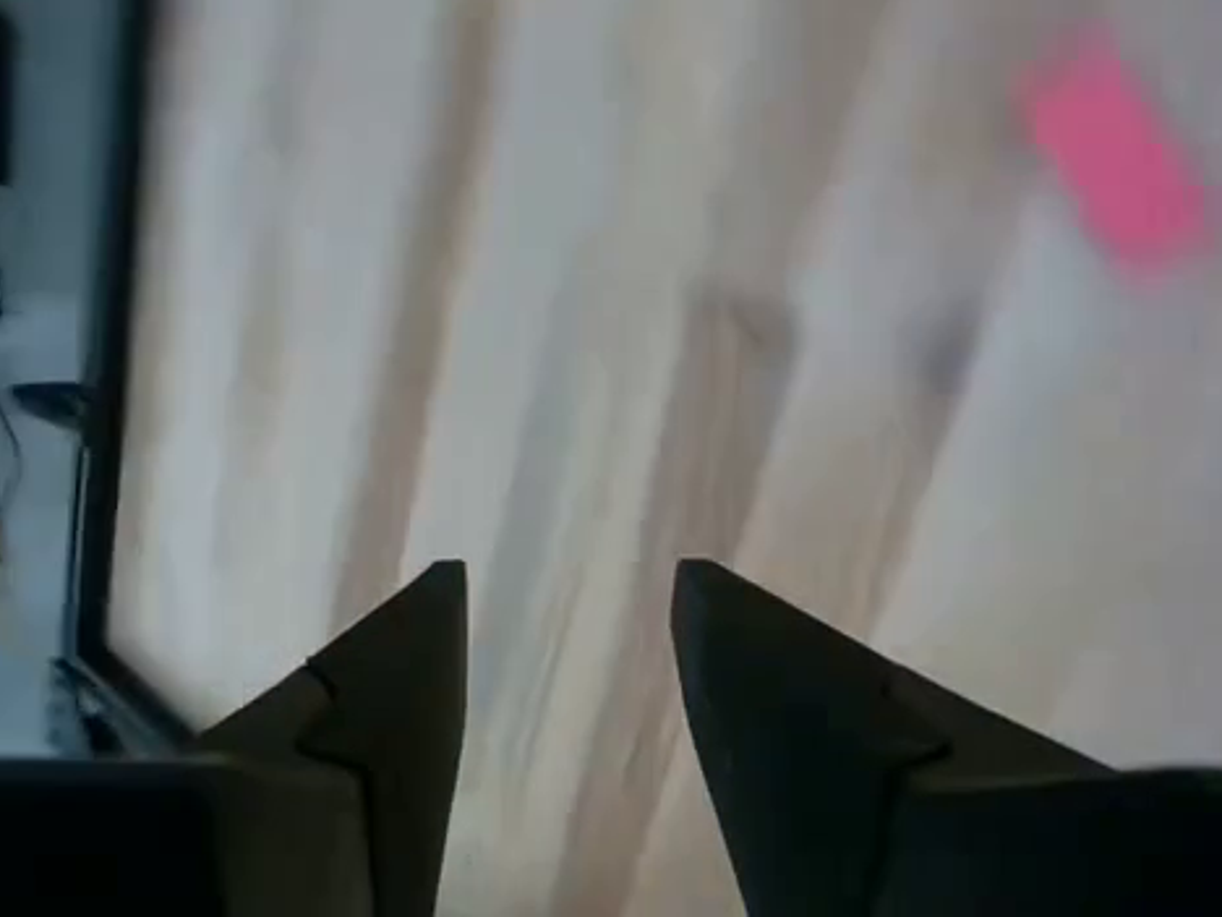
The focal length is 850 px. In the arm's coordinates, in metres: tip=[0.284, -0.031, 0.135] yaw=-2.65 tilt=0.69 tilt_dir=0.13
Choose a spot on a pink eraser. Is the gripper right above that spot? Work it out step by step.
Pink eraser: at (1105, 142)
Where the gripper would land: (879, 471)
Offset right in the picture ≈ 0.045 m
Offset up in the picture ≈ 0.078 m
Picture right, in the arm's axes = (cos(yaw), sin(yaw)) = (cos(-2.65), sin(-2.65)) = (-0.882, -0.472)
Picture up, in the arm's axes = (-sin(yaw), cos(yaw)) = (0.472, -0.882)
Move = offset right × picture right + offset up × picture up = 0.045 × (-0.882, -0.472) + 0.078 × (0.472, -0.882) = (-0.003, -0.090) m
Target = tip + move = (0.284, -0.031) + (-0.003, -0.090) = (0.281, -0.121) m
Length of the move = √((-0.003)² + (-0.090)²) = 0.090 m
Lined up (within 0.02 m)? 0.090 ≥ 0.02, so no
